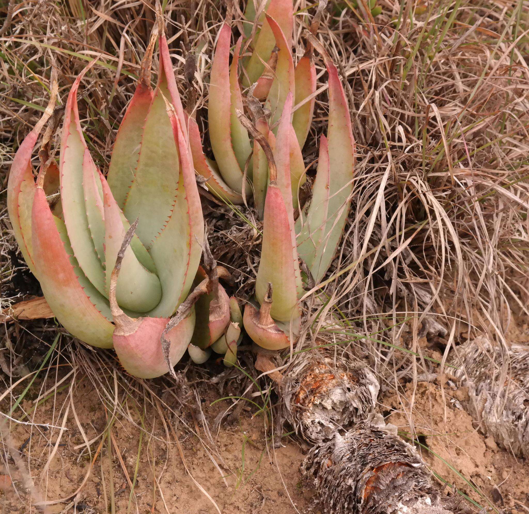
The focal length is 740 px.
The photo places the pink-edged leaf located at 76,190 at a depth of 74 centimetres.
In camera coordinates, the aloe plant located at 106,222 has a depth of 69 centimetres.
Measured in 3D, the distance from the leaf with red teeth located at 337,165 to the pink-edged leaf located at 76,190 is 29 centimetres.
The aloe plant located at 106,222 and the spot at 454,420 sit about 46 centimetres from each other.
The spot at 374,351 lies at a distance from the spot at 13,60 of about 58 centimetres.
